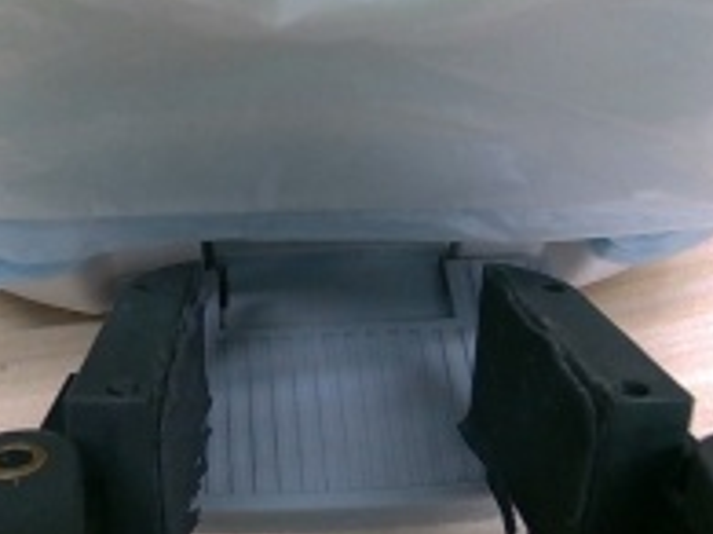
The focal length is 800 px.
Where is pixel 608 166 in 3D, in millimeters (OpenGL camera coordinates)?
(28, 11, -92)

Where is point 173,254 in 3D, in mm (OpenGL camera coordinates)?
(-24, 2, -101)

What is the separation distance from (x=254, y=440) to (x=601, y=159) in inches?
2.09

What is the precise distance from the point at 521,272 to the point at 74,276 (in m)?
0.058

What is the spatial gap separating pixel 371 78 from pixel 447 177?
0.019 metres

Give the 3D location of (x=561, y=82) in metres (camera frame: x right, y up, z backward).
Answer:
(0.020, 0.018, -0.081)

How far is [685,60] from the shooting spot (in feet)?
0.262

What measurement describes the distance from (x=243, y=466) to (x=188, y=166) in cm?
3.8

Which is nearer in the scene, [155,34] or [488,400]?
[155,34]

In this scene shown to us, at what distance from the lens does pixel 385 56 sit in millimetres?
74

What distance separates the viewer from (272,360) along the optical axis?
0.109 metres

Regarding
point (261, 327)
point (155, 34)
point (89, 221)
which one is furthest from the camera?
point (261, 327)

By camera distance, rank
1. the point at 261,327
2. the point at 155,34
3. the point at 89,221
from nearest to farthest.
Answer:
the point at 155,34 → the point at 89,221 → the point at 261,327

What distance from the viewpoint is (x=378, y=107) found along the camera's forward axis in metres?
0.080

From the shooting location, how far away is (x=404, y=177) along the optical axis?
91 millimetres

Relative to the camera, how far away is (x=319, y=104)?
3.09 inches

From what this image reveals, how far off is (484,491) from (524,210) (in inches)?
1.37

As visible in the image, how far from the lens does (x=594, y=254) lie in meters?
0.118

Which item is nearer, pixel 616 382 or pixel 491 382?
pixel 616 382

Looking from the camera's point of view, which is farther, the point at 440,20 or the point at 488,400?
the point at 488,400

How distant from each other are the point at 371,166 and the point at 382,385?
0.033 metres

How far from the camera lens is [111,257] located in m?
0.100

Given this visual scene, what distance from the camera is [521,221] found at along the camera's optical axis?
99 mm
